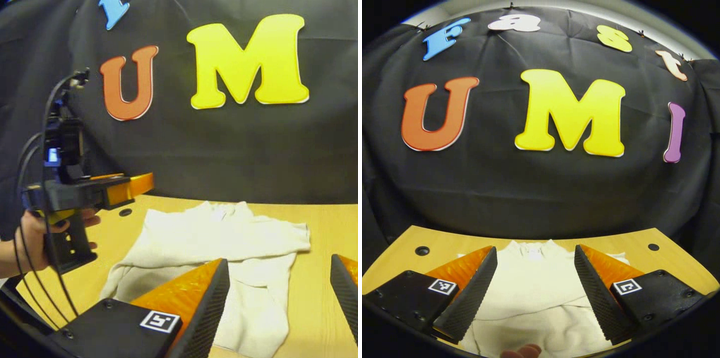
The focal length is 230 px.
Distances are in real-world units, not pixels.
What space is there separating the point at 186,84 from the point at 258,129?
289mm

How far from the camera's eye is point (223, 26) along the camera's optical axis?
537mm

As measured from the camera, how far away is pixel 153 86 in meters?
0.75

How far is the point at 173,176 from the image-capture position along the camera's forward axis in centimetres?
87.7

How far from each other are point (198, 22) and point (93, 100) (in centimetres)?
59.8

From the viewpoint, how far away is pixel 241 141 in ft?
2.21

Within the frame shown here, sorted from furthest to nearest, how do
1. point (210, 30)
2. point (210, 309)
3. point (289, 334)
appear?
point (210, 30) > point (289, 334) > point (210, 309)

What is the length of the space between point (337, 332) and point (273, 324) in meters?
0.12

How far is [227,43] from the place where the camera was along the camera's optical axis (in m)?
0.55

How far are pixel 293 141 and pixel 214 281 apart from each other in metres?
0.59

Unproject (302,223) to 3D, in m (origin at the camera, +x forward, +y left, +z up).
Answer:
(0.533, -0.321, -0.143)

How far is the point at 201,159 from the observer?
2.550 feet

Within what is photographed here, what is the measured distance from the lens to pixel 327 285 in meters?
0.34

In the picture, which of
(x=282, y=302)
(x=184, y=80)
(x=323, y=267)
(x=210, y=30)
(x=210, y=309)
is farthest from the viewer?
(x=184, y=80)

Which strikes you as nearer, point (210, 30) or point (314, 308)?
point (314, 308)

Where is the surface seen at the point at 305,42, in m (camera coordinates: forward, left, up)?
(0.438, -0.298, 0.426)

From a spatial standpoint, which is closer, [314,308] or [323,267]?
[314,308]

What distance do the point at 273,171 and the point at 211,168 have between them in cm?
21.5

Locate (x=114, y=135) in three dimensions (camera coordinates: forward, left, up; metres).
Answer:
(0.950, 0.293, 0.199)

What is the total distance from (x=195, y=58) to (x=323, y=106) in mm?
429

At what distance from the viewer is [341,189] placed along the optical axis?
573 millimetres

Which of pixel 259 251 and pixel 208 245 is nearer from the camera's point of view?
pixel 259 251

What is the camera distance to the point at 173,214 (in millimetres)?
752
